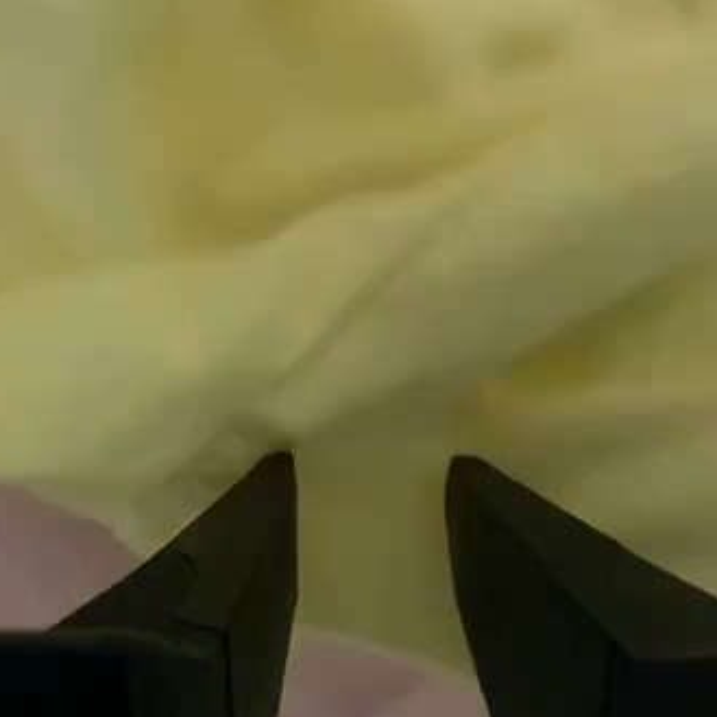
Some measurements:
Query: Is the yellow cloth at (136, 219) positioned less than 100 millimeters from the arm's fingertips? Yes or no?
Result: Yes.
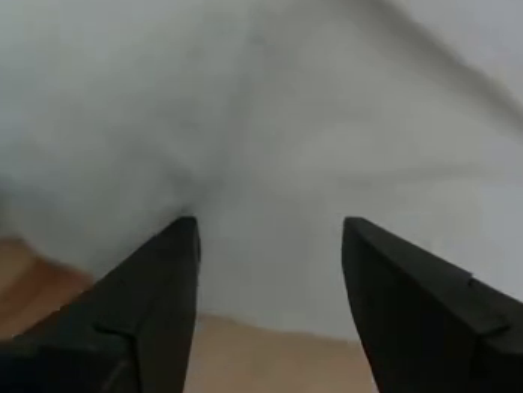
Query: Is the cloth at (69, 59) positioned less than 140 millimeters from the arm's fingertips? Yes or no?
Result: Yes.
